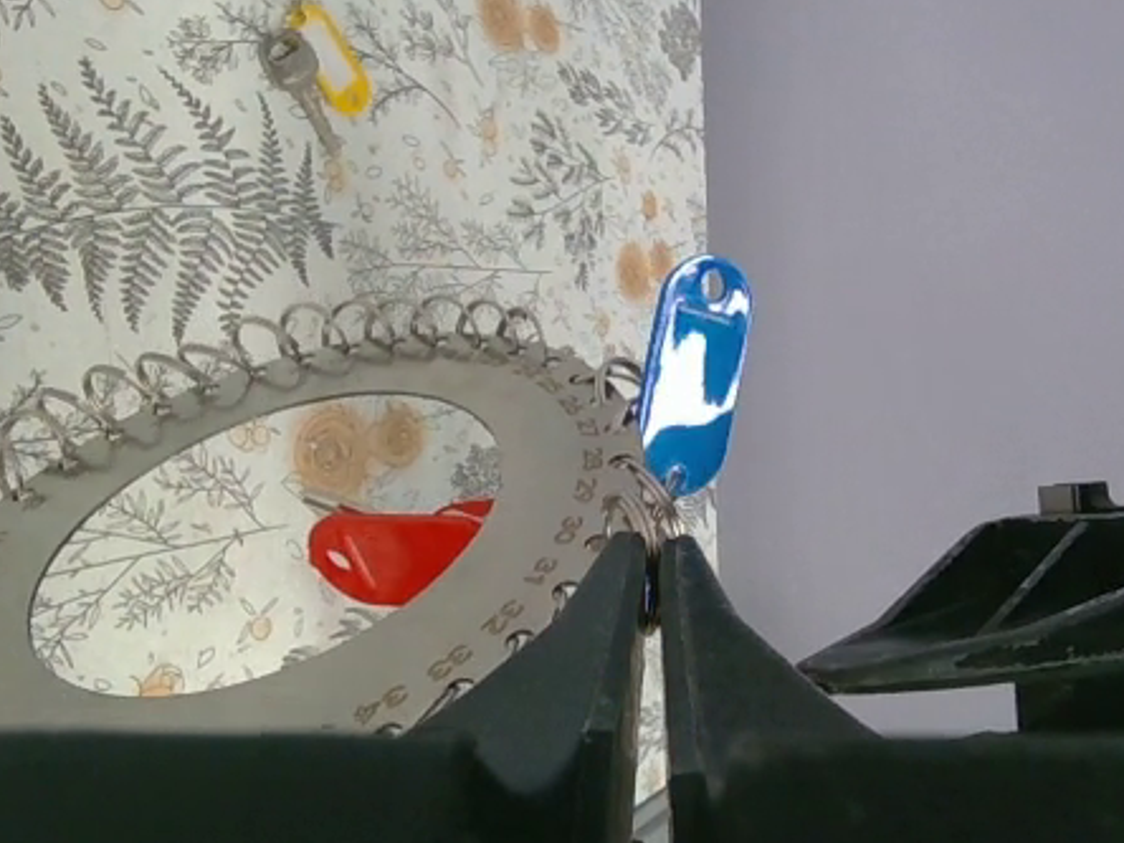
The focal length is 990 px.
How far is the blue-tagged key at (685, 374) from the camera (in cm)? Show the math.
Actual span ~ 2.0 cm
Opposite edges: (643, 366), (738, 384)
Span in the image = sqrt((738 - 643)**2 + (384 - 366)**2) = 97 px
Depth = focal length * actual span / span in the image = 990 * 2.0 / 97 = 20.4 cm
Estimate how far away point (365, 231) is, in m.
0.44
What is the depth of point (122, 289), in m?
0.34
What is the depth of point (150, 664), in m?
0.35
